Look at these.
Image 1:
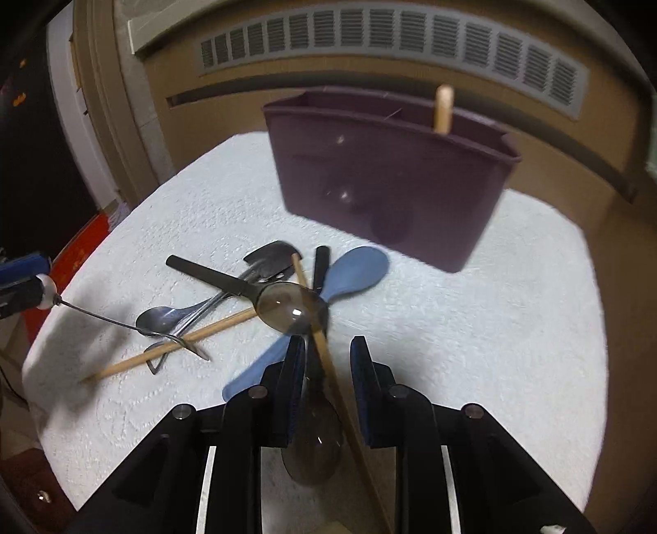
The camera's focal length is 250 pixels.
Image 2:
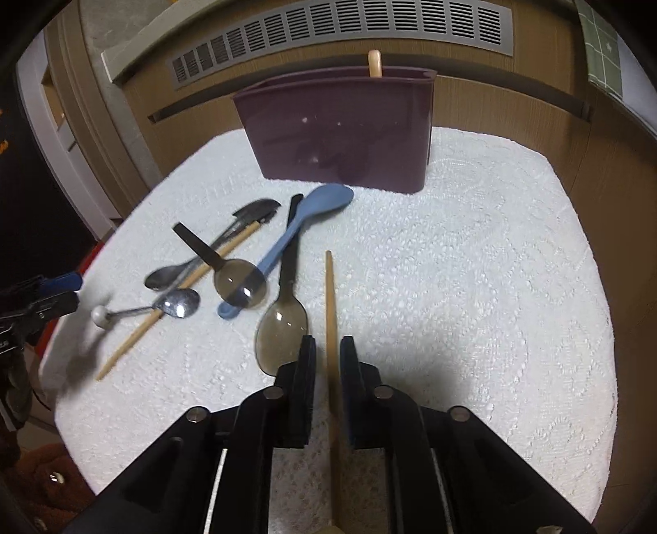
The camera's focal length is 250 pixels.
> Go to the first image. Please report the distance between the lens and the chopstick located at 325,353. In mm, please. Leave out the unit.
139
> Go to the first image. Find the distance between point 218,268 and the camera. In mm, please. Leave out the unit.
196
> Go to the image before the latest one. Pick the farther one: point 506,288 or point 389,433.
point 506,288
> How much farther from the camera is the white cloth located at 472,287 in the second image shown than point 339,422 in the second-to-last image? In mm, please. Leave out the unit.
26
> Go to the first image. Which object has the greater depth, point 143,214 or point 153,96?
point 153,96
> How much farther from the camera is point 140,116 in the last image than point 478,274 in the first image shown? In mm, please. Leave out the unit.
223
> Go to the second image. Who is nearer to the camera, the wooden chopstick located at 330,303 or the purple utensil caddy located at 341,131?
wooden chopstick
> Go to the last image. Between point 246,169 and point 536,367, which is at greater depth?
point 246,169
